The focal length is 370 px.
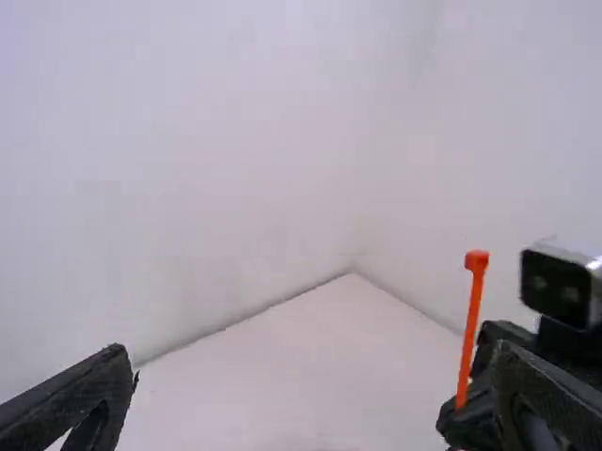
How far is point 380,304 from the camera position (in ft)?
3.194

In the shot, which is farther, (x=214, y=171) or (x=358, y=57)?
(x=358, y=57)

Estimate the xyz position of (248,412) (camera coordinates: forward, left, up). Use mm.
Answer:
(549, 91, -277)

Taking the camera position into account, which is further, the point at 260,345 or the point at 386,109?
the point at 386,109

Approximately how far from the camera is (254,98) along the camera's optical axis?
553 mm

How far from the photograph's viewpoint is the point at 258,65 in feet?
1.742

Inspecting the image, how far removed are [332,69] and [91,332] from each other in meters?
0.574

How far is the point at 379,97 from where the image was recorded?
845 mm

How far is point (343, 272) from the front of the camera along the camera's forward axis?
3.524 feet

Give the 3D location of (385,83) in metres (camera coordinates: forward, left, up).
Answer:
(0.837, -0.174, 0.334)

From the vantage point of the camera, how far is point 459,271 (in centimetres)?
92.7

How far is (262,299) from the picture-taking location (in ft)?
2.605

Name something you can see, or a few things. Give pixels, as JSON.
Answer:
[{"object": "tie", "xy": [468, 324]}]

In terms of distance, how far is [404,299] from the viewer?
1.029 metres

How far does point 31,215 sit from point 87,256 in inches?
3.36

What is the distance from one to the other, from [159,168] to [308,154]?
12.58 inches

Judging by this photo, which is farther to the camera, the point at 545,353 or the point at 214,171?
the point at 214,171

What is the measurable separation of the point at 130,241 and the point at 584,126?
0.861 metres
